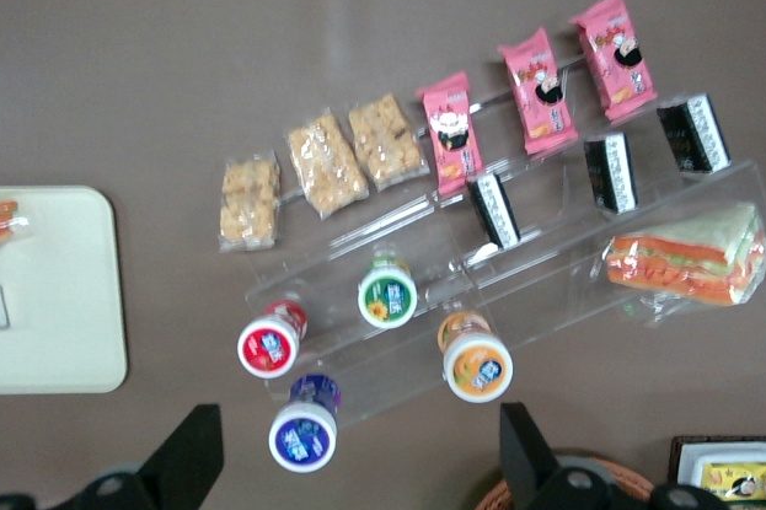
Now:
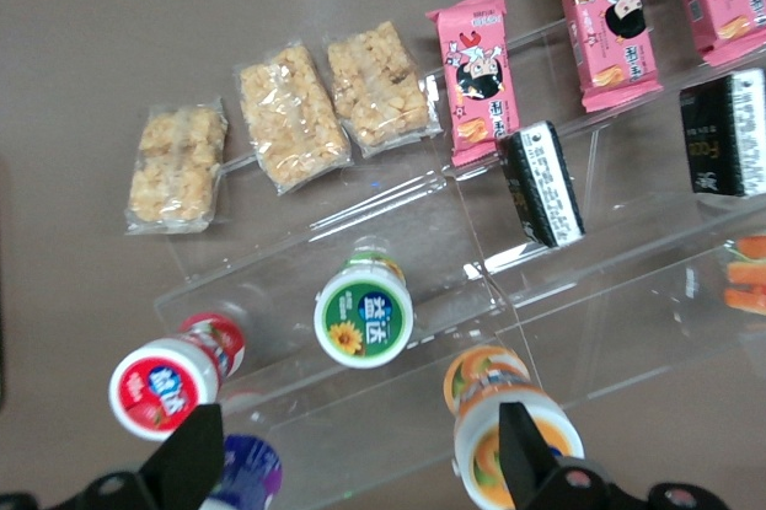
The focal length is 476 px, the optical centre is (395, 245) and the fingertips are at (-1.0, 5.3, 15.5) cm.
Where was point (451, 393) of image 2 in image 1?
[442, 341]
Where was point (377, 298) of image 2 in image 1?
[394, 286]
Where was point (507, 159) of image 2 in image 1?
[471, 196]
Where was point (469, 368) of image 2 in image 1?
[451, 324]
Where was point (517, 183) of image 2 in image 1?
[478, 211]
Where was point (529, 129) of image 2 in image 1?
[483, 178]
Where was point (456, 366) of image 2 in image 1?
[444, 325]
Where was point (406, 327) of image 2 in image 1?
[413, 303]
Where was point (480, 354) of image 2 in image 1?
[458, 316]
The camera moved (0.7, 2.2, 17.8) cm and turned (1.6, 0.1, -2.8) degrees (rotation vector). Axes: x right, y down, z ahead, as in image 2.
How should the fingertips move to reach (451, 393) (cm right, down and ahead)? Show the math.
Match in image 1: (442, 341)
Lens distortion: small
Corrected for the turn = (442, 341) rotated by (-1.6, -0.1, 2.8) degrees = (436, 357)
Disparity in y = 357 - 393 = -36 px
Pixels from centre = 357 - 245 = 112 px
Depth = (focal length * move down - pixels from centre * move ahead) / disparity = (476 * 2.2 - 112 * 17.8) / (-36) = (1047.2 - 1993.6) / (-36) = -946.4 / (-36) = 26.3 cm
Right of the camera = (x - centre x) * depth / focal length = (451 - 395) * 26.3 / 476 = 3.1 cm
Down from the camera = (y - centre y) * depth / focal length = (393 - 245) * 26.3 / 476 = 8.2 cm
Offset = (right, down, depth) - fingertips = (3.1, 8.2, 26.3) - (-1.0, 5.3, 15.5) = (4.1, 2.9, 10.8) cm
Between the fingers? no
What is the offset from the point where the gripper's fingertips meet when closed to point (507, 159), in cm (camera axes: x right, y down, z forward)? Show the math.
Match in image 1: (471, 196)
Lens distortion: small
Corrected for the turn = (471, 196) rotated by (-1.6, -0.1, 2.8) degrees = (472, 213)
Disparity in y = 213 - 159 = 54 px
Pixels from centre = 213 - 245 = -32 px
Depth = (focal length * move down - pixels from centre * move ahead) / disparity = (476 * 2.2 - (-32) * 17.8) / 54 = (1047.2 - (-569.6)) / 54 = 1616.8 / 54 = 29.9 cm
Right of the camera = (x - centre x) * depth / focal length = (507 - 395) * 29.9 / 476 = 7.0 cm
Down from the camera = (y - centre y) * depth / focal length = (159 - 245) * 29.9 / 476 = -5.4 cm
Offset = (right, down, depth) - fingertips = (7.0, -5.4, 29.9) - (-1.0, 5.3, 15.5) = (8.0, -10.7, 14.4) cm
Between the fingers? no
